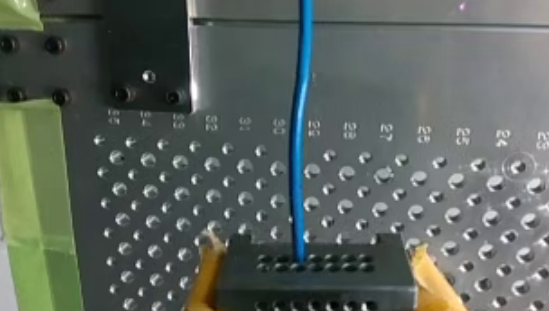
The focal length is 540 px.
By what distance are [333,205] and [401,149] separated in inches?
2.00

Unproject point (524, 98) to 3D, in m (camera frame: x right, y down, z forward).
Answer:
(0.127, -0.029, 0.272)

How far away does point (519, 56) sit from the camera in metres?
0.268

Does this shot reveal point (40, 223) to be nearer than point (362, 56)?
No

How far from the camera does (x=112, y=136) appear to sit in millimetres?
332

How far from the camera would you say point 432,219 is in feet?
0.979

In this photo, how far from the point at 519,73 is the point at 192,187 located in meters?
0.191

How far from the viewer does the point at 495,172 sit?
0.933 feet

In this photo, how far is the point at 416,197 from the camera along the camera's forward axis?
0.977 ft

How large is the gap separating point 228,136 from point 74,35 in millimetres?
104

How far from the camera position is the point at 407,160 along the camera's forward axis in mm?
295

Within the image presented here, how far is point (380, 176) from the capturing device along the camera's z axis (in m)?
0.303

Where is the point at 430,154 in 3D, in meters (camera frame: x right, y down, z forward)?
(0.084, -0.001, 0.290)

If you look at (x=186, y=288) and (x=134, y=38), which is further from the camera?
(x=186, y=288)

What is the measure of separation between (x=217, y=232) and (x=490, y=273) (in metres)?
0.161

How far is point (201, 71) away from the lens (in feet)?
1.015

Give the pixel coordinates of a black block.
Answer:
[354, 272]
